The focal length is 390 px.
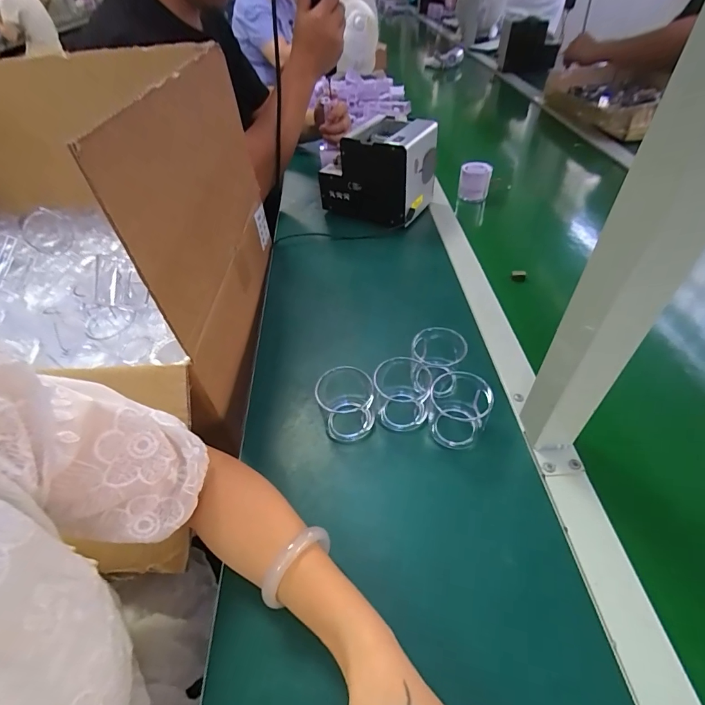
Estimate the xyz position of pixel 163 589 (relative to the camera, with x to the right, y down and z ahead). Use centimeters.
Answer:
(-19.7, 24.7, 40.4)

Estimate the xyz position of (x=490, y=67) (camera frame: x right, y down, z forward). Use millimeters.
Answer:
(546, -1127, 1537)

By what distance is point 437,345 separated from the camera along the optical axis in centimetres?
51.5

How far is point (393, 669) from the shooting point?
0.766 feet

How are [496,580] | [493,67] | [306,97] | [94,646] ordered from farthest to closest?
[493,67], [306,97], [496,580], [94,646]

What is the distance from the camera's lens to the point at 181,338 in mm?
372

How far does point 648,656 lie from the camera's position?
27.2cm

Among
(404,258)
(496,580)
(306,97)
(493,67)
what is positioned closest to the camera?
(496,580)

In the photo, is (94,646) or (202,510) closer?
(94,646)

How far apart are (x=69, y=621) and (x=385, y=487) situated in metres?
0.25

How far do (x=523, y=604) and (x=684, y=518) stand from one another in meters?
0.55

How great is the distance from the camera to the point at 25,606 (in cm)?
18.7

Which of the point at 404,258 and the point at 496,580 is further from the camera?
the point at 404,258

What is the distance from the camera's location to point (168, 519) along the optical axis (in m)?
0.29

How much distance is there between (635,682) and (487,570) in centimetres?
11.0

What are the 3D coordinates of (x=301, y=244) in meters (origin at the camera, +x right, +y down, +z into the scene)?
(-0.092, -0.195, 0.698)

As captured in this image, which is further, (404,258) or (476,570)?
(404,258)

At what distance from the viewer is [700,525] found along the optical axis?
638mm

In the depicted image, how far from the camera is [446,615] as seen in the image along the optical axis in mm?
318

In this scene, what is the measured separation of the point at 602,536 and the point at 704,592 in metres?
0.53

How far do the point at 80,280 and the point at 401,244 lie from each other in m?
0.48

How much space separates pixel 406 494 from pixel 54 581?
0.27 meters

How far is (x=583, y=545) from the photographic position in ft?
1.07
